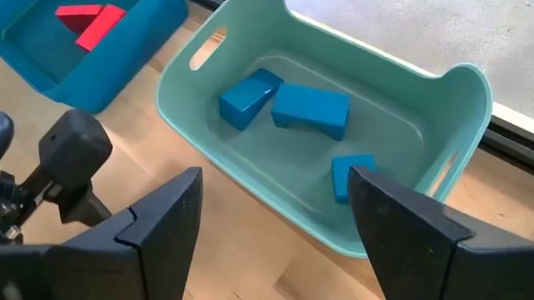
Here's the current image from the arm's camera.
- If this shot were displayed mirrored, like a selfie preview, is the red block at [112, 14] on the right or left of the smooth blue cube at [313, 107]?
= right
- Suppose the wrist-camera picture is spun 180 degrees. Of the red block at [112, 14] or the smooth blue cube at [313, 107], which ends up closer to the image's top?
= the smooth blue cube
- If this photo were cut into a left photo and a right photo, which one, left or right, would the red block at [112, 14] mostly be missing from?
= right
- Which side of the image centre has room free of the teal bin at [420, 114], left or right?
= left
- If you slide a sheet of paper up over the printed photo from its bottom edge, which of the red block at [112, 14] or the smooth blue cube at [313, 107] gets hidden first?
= the smooth blue cube
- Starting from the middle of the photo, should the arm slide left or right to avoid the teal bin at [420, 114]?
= left
